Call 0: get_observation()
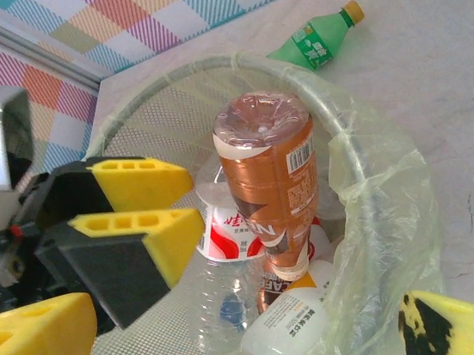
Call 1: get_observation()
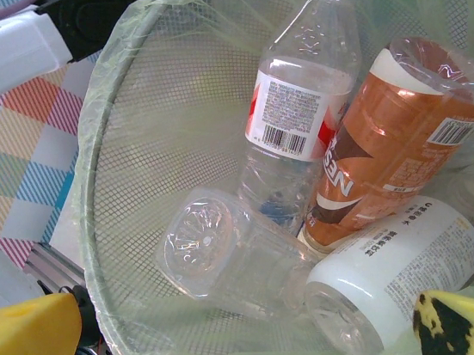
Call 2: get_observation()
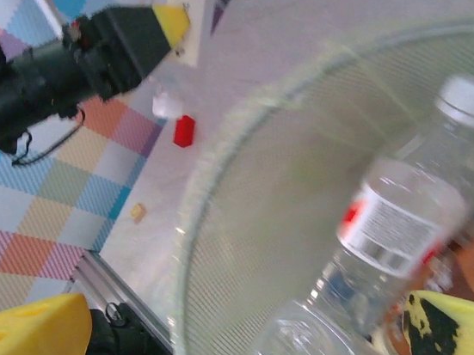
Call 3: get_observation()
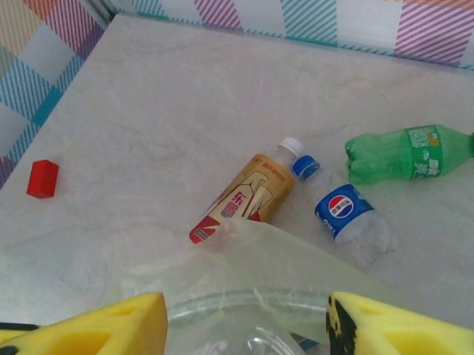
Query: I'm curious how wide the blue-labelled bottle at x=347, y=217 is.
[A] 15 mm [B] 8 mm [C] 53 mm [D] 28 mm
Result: C
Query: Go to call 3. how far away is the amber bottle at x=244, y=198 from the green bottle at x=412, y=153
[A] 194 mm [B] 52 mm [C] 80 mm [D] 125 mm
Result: A
